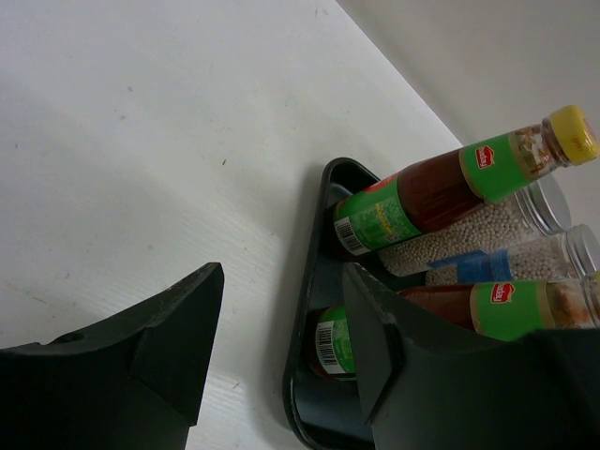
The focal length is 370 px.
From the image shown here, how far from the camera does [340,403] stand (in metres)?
0.272

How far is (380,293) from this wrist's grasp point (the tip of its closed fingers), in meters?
0.054

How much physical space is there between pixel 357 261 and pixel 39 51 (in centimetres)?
27.1

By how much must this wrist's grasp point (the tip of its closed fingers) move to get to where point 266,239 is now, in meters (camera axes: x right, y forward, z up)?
(-0.015, 0.129, 0.010)

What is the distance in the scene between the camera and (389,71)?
51.7 cm

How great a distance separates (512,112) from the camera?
57.6 centimetres

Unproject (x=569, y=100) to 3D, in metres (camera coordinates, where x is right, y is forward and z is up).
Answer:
(0.411, 0.538, 0.193)

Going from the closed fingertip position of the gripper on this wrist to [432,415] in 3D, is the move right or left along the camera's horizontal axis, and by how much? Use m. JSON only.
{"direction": "right", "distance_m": 0.028}

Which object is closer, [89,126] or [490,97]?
[89,126]

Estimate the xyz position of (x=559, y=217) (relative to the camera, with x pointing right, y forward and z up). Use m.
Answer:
(0.192, 0.261, 0.010)

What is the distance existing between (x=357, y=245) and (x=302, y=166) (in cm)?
8.9

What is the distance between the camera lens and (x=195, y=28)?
0.303 metres

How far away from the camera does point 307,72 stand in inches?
15.18

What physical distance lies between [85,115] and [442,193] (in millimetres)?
230

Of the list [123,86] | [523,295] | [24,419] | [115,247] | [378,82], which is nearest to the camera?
[24,419]

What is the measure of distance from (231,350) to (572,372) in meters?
0.219

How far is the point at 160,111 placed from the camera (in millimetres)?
255

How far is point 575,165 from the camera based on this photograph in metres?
0.202

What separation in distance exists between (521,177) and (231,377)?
21.3 centimetres

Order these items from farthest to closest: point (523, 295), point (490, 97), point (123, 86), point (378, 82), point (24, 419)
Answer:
1. point (490, 97)
2. point (378, 82)
3. point (123, 86)
4. point (523, 295)
5. point (24, 419)

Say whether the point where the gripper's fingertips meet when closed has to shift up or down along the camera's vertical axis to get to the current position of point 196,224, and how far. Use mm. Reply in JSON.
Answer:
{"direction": "up", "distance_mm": 20}

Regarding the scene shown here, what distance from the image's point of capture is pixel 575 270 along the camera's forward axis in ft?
0.964

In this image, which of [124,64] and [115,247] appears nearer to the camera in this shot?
[115,247]

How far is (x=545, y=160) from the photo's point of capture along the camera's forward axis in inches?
8.10

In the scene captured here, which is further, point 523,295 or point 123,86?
point 123,86

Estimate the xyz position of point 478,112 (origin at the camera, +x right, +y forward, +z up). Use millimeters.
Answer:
(304, 593, 192)

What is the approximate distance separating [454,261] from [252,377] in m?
0.202
